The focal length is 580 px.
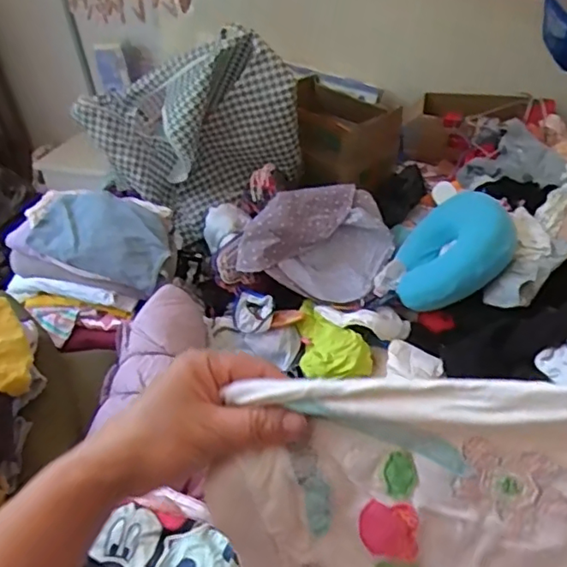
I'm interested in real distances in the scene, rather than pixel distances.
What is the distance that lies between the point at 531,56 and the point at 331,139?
22.87 inches

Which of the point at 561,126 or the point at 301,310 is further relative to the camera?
the point at 561,126

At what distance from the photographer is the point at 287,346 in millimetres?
1202

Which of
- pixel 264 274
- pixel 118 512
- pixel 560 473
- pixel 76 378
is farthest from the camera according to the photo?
pixel 264 274

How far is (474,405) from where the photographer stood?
0.934 feet

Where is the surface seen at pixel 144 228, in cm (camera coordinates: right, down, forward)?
(-29.4, -11.7, 122.7)

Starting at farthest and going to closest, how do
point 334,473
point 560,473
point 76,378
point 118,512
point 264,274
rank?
1. point 264,274
2. point 76,378
3. point 118,512
4. point 334,473
5. point 560,473

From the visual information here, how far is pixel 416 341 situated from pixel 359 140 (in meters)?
0.543

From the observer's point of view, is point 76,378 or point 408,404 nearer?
point 408,404

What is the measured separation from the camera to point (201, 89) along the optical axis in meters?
1.293

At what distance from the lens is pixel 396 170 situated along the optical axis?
65.34 inches

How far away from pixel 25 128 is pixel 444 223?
6.162 feet

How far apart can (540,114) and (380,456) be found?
1483 mm

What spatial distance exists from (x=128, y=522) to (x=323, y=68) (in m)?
1.420

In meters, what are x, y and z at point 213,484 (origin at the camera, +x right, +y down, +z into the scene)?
(-0.042, 0.121, 0.349)

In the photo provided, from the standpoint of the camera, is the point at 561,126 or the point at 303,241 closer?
the point at 303,241

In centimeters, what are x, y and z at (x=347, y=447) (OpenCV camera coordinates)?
(3.8, 9.7, 34.3)

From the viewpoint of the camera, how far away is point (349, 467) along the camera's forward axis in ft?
1.129

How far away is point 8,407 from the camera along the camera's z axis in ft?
2.743

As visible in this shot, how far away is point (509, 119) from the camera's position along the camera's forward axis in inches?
61.32

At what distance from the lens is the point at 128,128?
4.486ft

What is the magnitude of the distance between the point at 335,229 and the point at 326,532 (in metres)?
1.025

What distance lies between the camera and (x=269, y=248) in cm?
124.9
